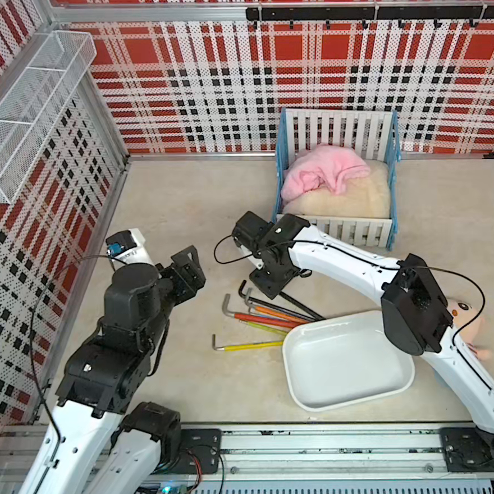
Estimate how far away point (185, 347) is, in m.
0.875
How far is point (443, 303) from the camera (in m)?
0.621
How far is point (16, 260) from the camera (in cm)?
82.2
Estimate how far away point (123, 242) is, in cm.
60.7
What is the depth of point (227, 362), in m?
0.858
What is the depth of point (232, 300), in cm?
94.6
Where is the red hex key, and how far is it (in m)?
(227, 298), 0.942 m
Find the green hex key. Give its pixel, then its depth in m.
(251, 324), 0.909 m
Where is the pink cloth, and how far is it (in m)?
(328, 168), 0.983 m
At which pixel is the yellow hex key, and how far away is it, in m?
(263, 344), 0.874 m
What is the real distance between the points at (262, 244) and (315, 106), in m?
0.579
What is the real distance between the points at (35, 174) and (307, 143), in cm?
64.8
